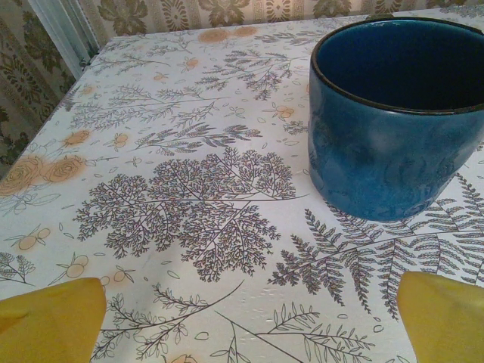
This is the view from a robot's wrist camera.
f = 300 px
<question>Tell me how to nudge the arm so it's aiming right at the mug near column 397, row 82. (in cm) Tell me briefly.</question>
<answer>Go 9.2 centimetres right and 4.8 centimetres up.</answer>
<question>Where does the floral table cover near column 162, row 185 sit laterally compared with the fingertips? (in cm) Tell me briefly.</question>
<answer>Around 6.3 centimetres left.</answer>
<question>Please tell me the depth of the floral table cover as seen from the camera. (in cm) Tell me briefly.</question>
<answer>Its depth is about 21.9 centimetres.</answer>
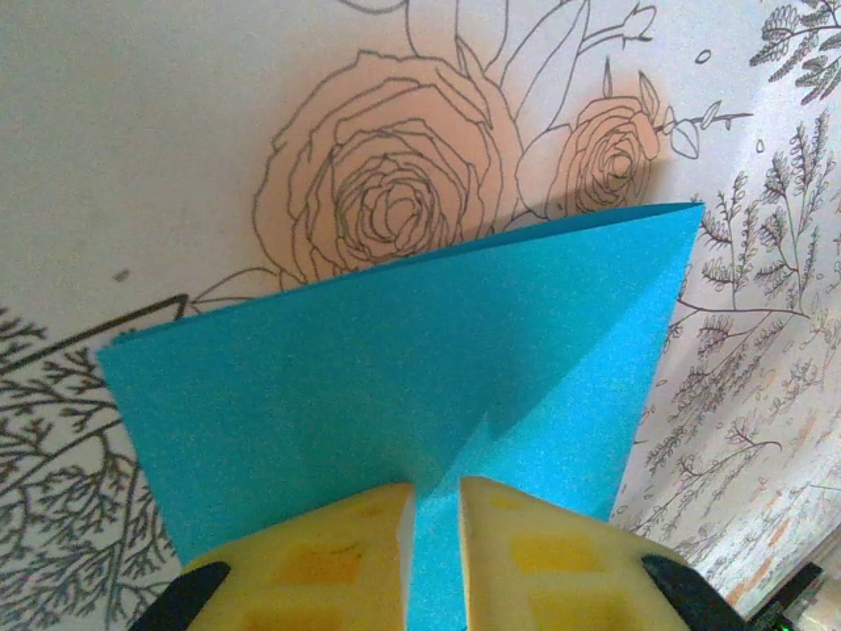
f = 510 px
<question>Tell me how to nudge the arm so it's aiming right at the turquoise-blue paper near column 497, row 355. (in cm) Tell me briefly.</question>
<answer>Go 1.0 centimetres right and 2.8 centimetres up.</answer>
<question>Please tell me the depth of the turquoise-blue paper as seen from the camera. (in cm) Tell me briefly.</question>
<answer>Its depth is about 8.7 centimetres.</answer>
